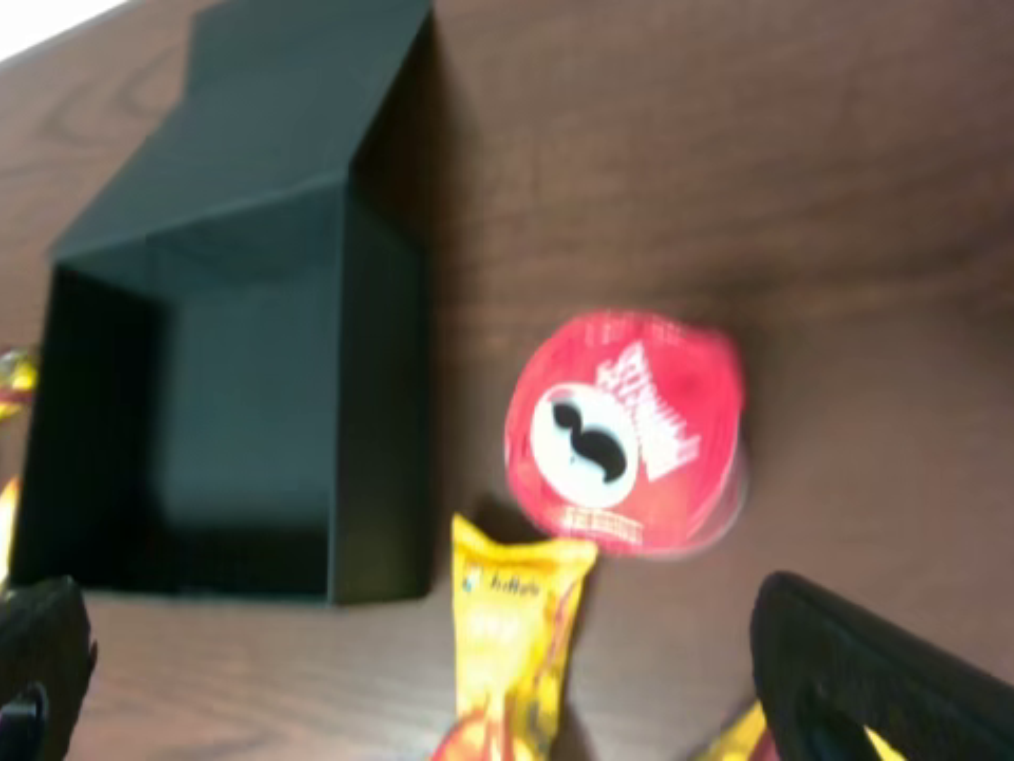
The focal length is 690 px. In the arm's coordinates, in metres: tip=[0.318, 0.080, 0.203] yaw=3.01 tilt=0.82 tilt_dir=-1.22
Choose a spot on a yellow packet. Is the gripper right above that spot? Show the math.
Yellow packet: at (516, 582)
Spot straight below the gripper: (644, 590)
Gap right in the picture ≈ -0.045 m
Gap up in the picture ≈ 0.003 m
Picture right, in the arm's axes = (cos(yaw), sin(yaw)) = (cos(3.01), sin(3.01)) = (-0.991, 0.131)
Picture up, in the arm's axes = (-sin(yaw), cos(yaw)) = (-0.131, -0.991)
Move = gap right · picture right + gap up · picture up = -0.045 · (-0.991, 0.131) + 0.003 · (-0.131, -0.991) = (0.044, -0.009) m
New position = tip + move = (0.318, 0.080) + (0.044, -0.009) = (0.362, 0.071) m
Distance to move = √(0.044² + (-0.009)²) = 0.045 m
Lined up (within 0.02 m)? 0.045 ≥ 0.02, so no
